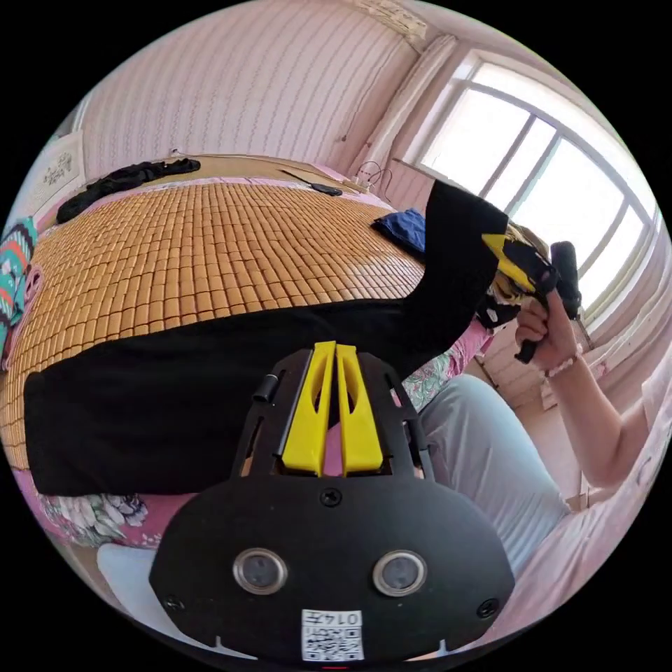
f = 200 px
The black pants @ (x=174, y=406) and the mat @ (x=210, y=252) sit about 34.0 cm from each other.
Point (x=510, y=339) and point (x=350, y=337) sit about 181.3 cm from each other.
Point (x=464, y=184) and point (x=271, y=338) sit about 226.8 cm from each other.
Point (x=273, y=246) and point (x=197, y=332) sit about 30.8 cm from each other.
